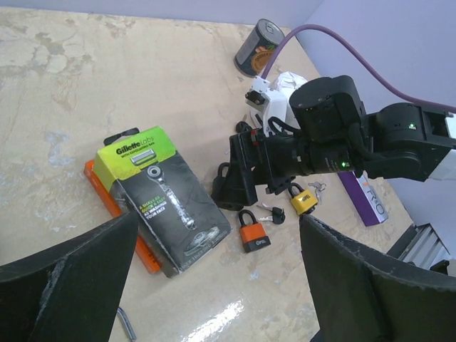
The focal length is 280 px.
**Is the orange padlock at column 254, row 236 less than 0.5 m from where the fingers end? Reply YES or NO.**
YES

